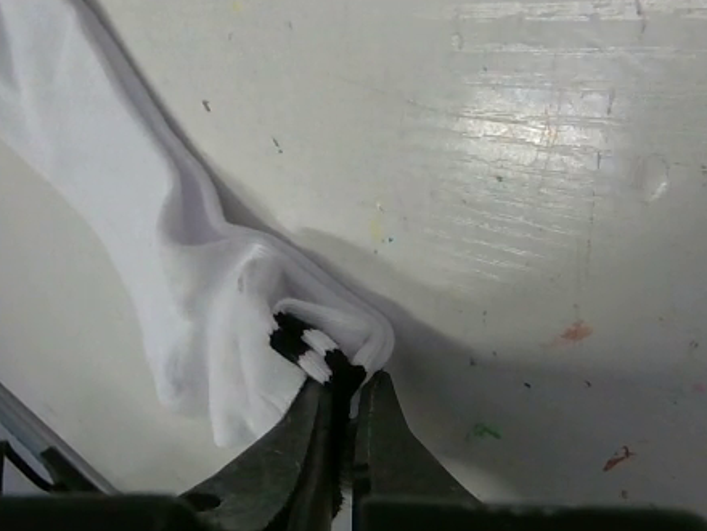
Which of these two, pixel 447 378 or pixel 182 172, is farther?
pixel 182 172

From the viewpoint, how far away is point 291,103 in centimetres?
13.7

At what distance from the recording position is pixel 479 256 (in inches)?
4.64

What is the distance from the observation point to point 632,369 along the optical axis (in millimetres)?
104

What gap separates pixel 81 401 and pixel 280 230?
0.288 m

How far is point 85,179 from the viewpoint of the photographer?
0.211 m

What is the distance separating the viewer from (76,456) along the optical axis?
1.587 feet

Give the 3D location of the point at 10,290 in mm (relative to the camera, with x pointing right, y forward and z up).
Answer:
(-208, 388, -15)

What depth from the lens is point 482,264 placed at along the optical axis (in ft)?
0.387

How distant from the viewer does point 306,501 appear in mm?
74

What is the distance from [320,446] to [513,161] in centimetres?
5.6

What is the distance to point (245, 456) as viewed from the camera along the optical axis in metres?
0.092

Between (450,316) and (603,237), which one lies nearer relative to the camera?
(603,237)

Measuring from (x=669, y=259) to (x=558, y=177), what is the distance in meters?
0.021

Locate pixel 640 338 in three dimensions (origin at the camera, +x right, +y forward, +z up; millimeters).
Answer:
(47, 101, -12)

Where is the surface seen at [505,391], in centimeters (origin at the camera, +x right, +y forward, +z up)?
(3.1, 12.8, -2.6)

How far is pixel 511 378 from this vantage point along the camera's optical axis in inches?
4.93

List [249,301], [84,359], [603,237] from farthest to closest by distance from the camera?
[84,359] → [249,301] → [603,237]

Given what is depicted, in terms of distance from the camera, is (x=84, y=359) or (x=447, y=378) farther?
(x=84, y=359)

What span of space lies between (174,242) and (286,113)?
54mm

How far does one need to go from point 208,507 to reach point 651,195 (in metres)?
0.073

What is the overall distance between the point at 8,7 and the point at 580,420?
19.4cm

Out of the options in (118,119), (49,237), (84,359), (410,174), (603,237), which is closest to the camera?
(603,237)
